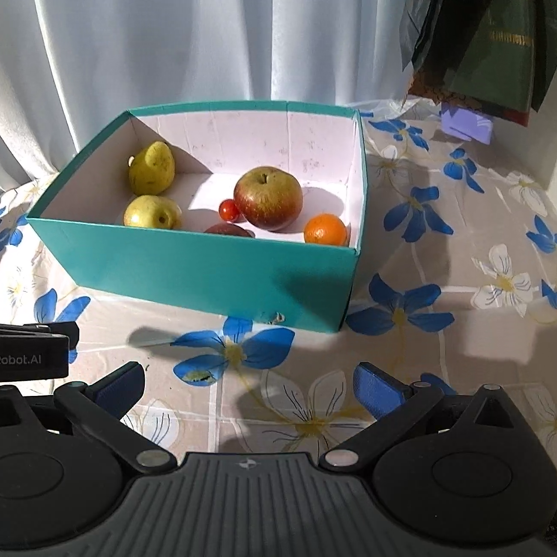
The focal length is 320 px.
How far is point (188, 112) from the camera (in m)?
0.339
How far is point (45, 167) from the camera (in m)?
0.473
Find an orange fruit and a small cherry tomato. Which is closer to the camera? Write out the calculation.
Orange fruit: pixel (325, 229), depth: about 28.9 cm
Small cherry tomato: pixel (227, 209), depth: about 34.2 cm
Compare the depths: 28.9 < 34.2
Closer to the camera: orange fruit
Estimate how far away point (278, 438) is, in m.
0.224
